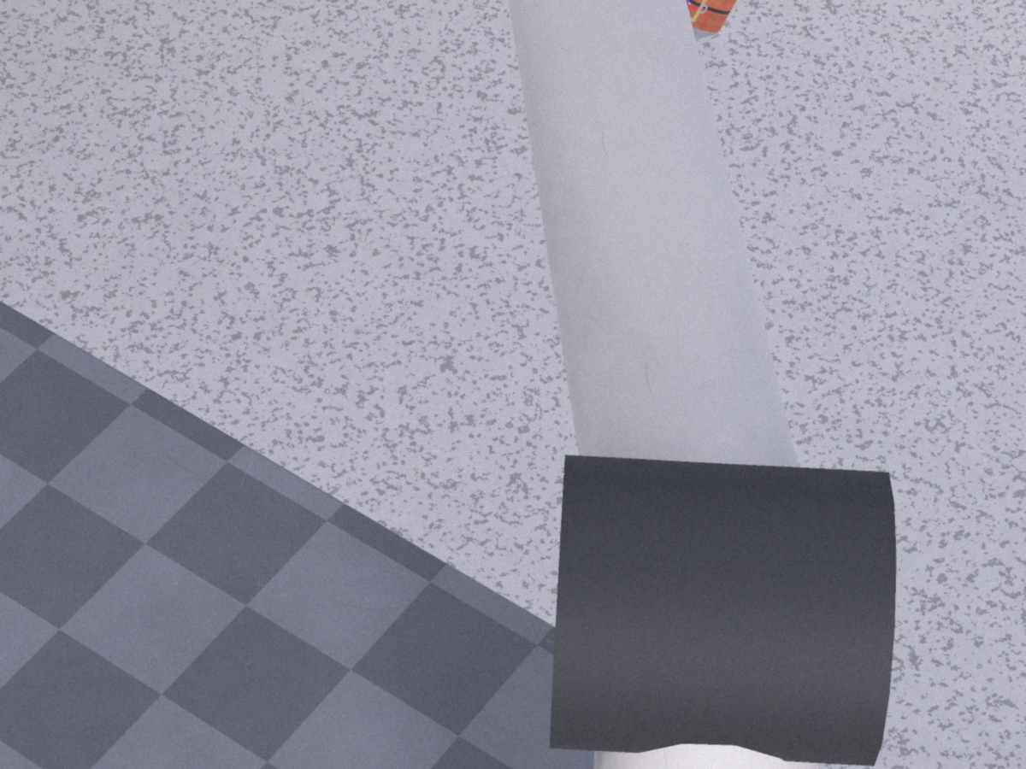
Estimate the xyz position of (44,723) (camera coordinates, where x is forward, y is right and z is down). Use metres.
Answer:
(0.843, -0.141, 0.102)

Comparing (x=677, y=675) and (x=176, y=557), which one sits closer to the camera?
(x=677, y=675)

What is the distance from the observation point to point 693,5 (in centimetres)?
95.5

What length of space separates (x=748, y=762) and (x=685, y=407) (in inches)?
2.86

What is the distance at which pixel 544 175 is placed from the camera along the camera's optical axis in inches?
25.51

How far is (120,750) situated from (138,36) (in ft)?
3.841

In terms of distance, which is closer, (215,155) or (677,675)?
(677,675)

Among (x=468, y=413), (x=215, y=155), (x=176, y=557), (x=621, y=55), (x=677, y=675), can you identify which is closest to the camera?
(x=677, y=675)

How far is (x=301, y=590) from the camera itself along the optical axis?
2.872 ft

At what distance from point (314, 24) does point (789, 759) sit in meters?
1.464

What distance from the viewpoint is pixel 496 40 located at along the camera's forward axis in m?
1.947

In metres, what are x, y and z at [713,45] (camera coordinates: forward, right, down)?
(1.947, 0.139, -0.235)

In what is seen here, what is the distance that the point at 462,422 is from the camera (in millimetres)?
1727

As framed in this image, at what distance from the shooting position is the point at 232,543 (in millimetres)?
887

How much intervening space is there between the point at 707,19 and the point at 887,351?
0.830m

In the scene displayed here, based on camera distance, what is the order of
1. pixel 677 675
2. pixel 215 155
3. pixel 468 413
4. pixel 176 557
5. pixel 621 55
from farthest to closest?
pixel 215 155 → pixel 468 413 → pixel 176 557 → pixel 621 55 → pixel 677 675

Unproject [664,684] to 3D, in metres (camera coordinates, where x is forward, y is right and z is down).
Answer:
(0.524, 0.028, 0.056)

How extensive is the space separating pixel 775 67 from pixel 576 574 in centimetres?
144.4

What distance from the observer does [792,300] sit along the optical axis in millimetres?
1796

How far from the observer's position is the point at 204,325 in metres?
1.775

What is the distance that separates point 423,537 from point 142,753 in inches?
32.88

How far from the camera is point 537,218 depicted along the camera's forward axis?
1839mm
